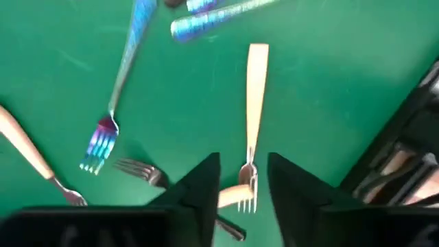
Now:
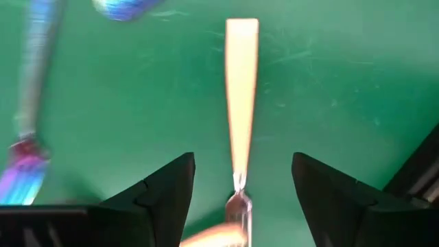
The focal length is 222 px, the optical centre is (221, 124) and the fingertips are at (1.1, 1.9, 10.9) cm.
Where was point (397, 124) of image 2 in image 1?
[360, 119]
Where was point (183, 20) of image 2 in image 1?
[222, 42]
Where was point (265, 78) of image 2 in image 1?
[271, 84]
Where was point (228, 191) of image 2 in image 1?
[242, 160]
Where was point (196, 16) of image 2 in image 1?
[230, 39]
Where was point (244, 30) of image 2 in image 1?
[260, 53]
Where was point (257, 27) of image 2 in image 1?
[268, 50]
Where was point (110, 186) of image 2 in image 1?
[158, 155]
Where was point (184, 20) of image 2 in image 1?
[223, 42]
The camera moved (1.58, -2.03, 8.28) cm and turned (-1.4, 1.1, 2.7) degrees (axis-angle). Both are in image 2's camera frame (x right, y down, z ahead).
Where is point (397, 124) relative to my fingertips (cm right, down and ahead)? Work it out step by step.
Match in image 1: (360, 119)
Lens distortion: small
With the camera's turn undone = (360, 119) rotated by (1.4, -1.1, -2.7) degrees = (354, 107)
Parallax in x = 354 - 397 = -43 px
Pixels from centre = 354 - 221 = 133 px
Depth = (focal length * move right - pixels from centre * move ahead) / parallax = (222 * 1.58 - 133 * 8.28) / (-43) = (350.76 - 1101.24) / (-43) = -750.48 / (-43) = 17.5 cm
Right of the camera: about 14.1 cm
Down from the camera: about 0.0 cm
From the fingertips = (right, down, depth) - fingertips = (14.1, 0.0, 17.5) - (1.1, 1.9, 10.9) = (13.0, -1.9, 6.6) cm
Between the fingers? no
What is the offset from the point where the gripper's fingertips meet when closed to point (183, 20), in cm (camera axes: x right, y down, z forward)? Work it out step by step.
Match in image 1: (222, 42)
Lens distortion: small
With the camera's turn undone = (222, 42) rotated by (1.4, -1.1, -2.7) degrees = (214, 36)
Parallax in x = 214 - 183 = 31 px
Pixels from centre = 214 - 221 = -7 px
Depth = (focal length * move right - pixels from centre * move ahead) / parallax = (222 * 1.58 - (-7) * 8.28) / 31 = (350.76 - (-57.96)) / 31 = 408.72 / 31 = 13.2 cm
Right of the camera = (x - centre x) * depth / focal length = (183 - 221) * 13.2 / 222 = -2.3 cm
Down from the camera = (y - centre y) * depth / focal length = (20 - 124) * 13.2 / 222 = -6.2 cm
From the fingertips = (right, down, depth) - fingertips = (-2.3, -6.2, 13.2) - (1.1, 1.9, 10.9) = (-3.4, -8.1, 2.3) cm
Between the fingers? no
